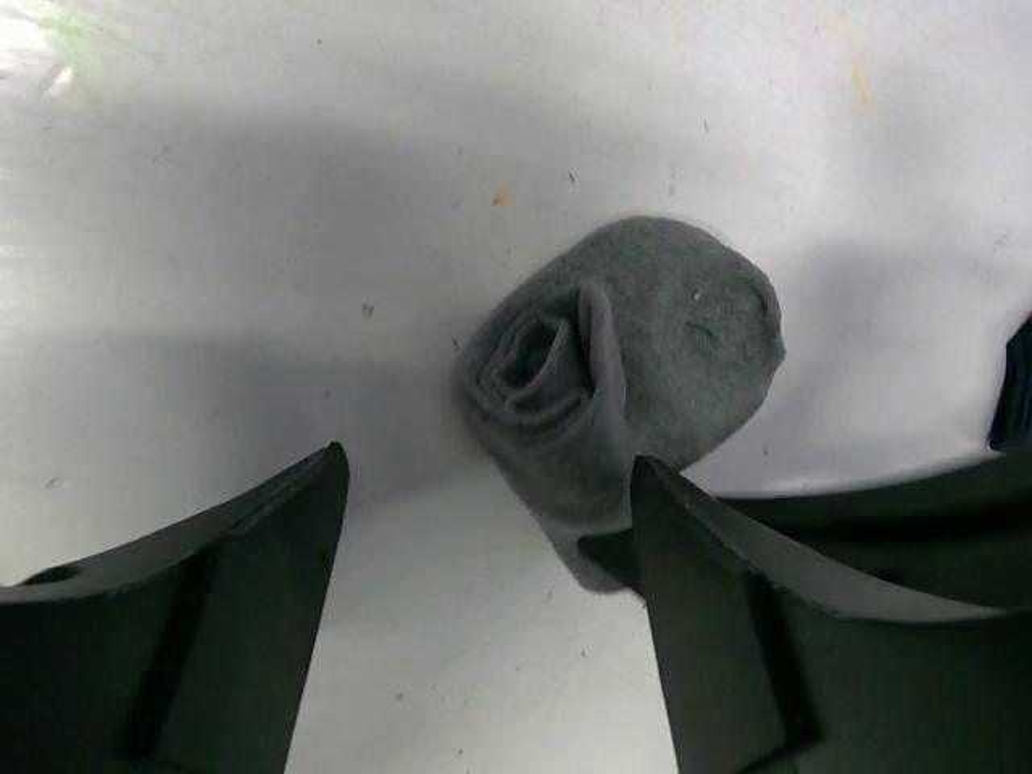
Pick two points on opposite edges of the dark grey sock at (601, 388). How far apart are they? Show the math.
Real size ~ 9.3 cm
Endpoints: (519, 494), (717, 242)
Apparent size = sqrt((717 - 519)**2 + (494 - 242)**2) = 320 px
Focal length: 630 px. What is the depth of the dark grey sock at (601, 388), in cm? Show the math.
Depth = focal length * real size / apparent size = 630 * 9.3 / 320 = 18.3 cm
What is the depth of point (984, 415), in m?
0.344
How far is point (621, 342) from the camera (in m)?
0.168
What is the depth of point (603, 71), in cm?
16.2
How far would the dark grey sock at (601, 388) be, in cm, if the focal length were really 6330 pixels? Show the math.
Depth = focal length * real size / apparent size = 6330 * 9.3 / 320 = 184.0 cm
